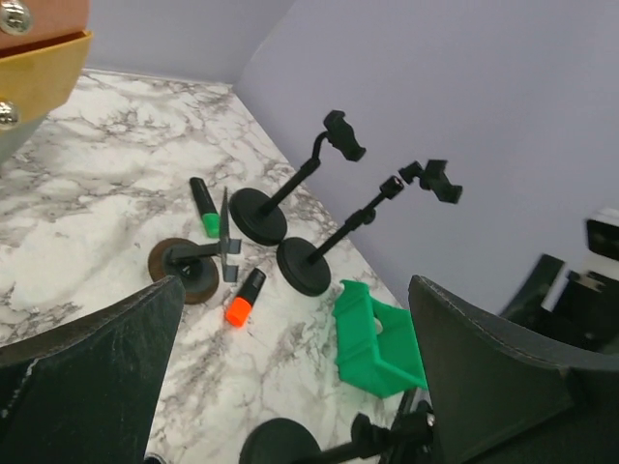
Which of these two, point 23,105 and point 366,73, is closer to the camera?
point 23,105

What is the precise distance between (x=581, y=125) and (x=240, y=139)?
1.995 ft

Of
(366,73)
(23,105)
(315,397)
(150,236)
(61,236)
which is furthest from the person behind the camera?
(366,73)

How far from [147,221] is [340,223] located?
465 mm

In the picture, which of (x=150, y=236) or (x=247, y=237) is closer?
(x=150, y=236)

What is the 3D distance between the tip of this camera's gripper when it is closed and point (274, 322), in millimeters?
400

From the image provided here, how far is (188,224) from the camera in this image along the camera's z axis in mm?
527

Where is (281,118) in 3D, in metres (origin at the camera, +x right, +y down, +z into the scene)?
(-0.070, -0.270, 0.864)

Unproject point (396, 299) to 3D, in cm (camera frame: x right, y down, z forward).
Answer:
(18.1, 13.6, 82.5)

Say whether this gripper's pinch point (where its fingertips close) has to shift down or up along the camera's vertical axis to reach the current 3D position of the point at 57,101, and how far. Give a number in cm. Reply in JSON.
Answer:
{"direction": "up", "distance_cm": 14.5}

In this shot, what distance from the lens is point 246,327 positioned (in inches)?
19.45

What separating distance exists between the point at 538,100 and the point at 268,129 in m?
0.537

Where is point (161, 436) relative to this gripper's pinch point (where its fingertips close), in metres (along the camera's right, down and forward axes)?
(-0.134, 0.167, 0.200)

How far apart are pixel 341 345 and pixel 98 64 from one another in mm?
579

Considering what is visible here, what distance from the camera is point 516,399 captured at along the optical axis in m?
0.072

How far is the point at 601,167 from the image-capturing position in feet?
2.063

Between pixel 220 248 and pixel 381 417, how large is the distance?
36.5 centimetres

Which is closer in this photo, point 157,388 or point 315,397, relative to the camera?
point 157,388

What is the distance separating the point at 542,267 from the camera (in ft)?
1.197

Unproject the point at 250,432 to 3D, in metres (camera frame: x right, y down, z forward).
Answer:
(-0.068, 0.215, 0.413)

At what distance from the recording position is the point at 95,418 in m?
0.089

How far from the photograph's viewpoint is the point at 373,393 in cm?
58.7

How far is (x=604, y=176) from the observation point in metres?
0.630

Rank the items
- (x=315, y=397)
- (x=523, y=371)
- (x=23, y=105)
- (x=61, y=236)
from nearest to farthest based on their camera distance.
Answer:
(x=523, y=371), (x=23, y=105), (x=61, y=236), (x=315, y=397)

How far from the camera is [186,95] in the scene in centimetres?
71.7

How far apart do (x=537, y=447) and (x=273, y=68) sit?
88.4 cm

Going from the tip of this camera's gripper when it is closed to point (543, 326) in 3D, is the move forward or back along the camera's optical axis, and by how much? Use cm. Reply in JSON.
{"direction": "forward", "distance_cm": 20.4}
